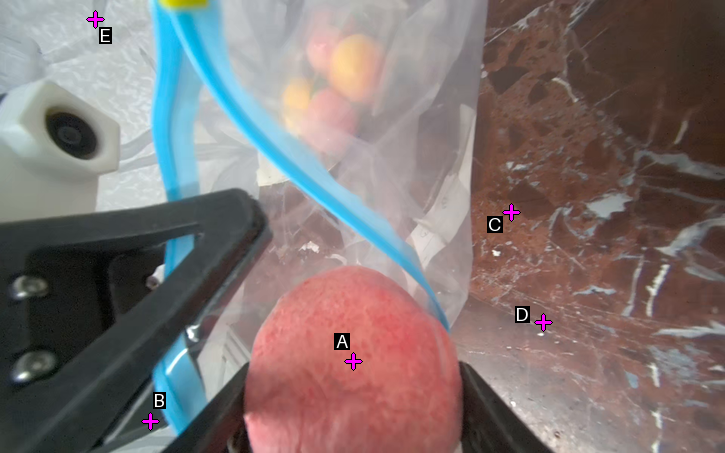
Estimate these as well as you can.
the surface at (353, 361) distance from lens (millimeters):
73
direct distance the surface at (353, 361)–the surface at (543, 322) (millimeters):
195
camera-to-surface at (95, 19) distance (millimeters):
394
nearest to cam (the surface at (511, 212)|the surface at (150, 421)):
surface at (150, 421)
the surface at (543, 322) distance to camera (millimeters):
197
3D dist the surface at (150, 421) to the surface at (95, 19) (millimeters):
584
